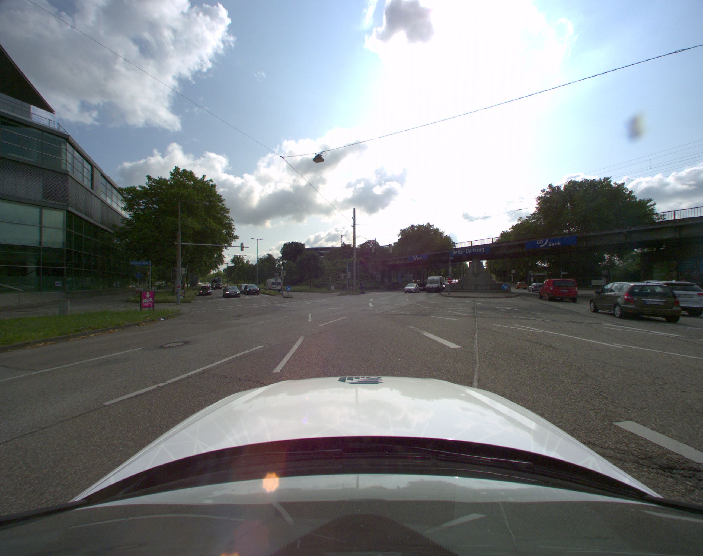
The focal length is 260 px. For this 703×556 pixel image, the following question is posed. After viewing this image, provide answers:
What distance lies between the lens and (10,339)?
30.7ft

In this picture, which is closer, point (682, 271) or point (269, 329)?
point (269, 329)

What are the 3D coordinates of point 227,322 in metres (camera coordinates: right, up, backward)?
(-7.14, -2.50, -14.62)

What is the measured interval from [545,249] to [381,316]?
27610mm

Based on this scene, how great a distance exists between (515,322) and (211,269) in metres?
67.1

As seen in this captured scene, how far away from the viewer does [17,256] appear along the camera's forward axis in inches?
342

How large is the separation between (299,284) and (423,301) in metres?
52.9

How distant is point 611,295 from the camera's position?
11.3m

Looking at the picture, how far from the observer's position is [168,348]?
7822 millimetres

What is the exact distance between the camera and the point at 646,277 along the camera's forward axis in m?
28.0

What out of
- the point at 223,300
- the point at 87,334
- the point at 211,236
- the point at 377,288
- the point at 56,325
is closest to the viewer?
the point at 87,334

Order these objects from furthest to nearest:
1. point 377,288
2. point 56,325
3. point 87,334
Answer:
point 377,288 → point 56,325 → point 87,334

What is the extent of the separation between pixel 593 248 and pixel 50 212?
5790cm

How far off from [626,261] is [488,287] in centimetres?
2312

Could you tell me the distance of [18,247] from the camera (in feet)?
28.5

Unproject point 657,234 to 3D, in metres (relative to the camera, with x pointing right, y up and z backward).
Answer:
(26.81, 3.65, -23.40)

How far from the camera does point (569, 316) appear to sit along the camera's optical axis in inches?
515

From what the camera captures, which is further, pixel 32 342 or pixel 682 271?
pixel 682 271

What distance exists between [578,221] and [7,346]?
71111 millimetres

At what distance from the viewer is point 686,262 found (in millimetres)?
22853

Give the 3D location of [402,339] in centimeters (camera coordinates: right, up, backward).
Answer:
(130, -174, -737)

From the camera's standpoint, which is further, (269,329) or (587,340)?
(269,329)

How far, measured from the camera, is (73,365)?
261 inches
